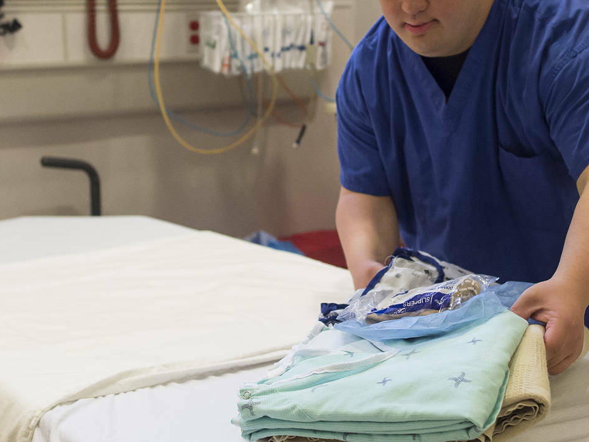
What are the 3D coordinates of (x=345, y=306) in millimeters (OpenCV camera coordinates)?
(81, 133, 1501)

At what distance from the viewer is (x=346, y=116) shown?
1.85m

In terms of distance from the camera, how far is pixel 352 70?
1824mm

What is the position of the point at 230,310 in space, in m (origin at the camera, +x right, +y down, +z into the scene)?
(-0.12, 0.17, 1.89)

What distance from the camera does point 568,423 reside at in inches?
49.9

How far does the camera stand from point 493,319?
125cm

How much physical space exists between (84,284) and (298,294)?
0.48 m

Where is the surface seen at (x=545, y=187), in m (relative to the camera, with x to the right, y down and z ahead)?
(0.45, -0.06, 1.70)

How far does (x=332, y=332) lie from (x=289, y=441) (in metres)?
0.31

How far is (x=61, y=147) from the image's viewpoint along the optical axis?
3.12 m

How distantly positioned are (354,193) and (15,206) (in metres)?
1.57

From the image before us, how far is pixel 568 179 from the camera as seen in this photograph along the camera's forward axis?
1691 mm

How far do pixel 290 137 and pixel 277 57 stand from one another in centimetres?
53

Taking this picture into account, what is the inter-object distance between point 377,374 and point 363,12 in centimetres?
256

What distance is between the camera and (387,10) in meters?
1.53

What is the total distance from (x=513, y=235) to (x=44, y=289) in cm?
98

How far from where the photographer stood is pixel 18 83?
9.70 feet

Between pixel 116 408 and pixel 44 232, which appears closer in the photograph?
pixel 116 408

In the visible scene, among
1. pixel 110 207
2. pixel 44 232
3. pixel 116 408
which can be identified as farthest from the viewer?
pixel 110 207

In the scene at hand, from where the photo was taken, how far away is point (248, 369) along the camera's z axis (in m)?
1.58

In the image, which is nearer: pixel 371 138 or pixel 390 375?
pixel 390 375

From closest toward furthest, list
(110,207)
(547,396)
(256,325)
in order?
(547,396)
(256,325)
(110,207)

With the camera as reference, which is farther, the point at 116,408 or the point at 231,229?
the point at 231,229
